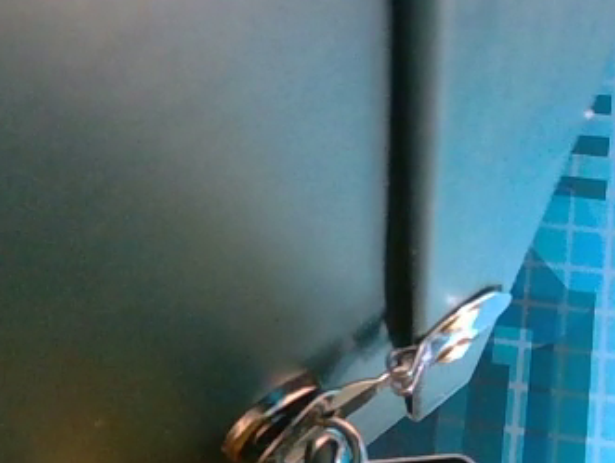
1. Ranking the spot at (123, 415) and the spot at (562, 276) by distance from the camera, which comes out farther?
the spot at (562, 276)
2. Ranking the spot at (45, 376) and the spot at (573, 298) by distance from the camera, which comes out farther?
the spot at (573, 298)
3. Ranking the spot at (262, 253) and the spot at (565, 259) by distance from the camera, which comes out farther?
the spot at (565, 259)
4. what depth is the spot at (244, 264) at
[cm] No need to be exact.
6 centimeters
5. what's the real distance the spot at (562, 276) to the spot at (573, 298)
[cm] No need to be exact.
2 centimeters
